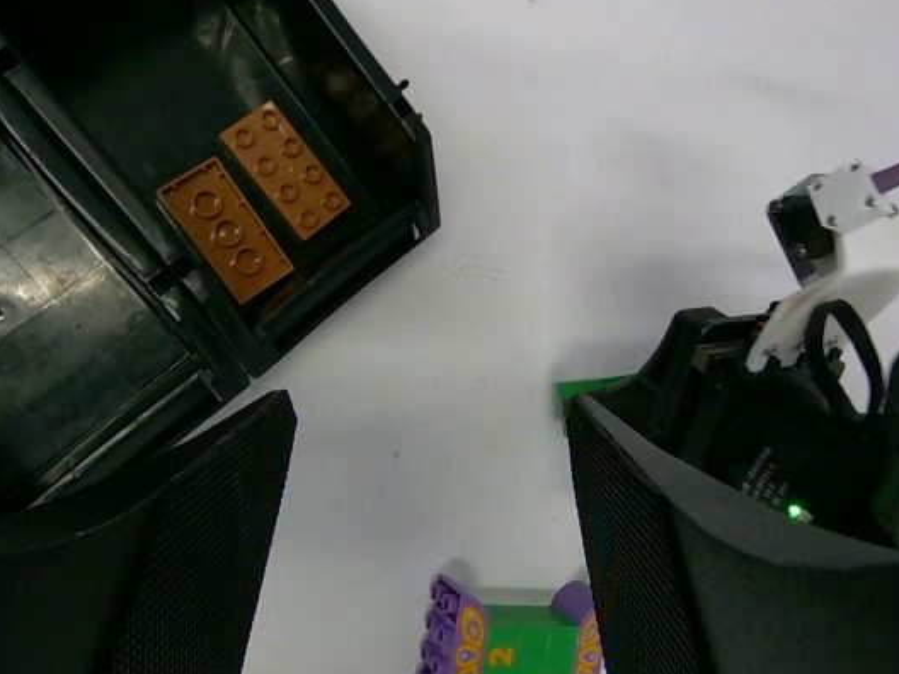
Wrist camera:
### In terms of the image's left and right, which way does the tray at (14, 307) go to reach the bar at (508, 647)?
right

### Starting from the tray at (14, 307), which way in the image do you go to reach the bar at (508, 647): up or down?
down

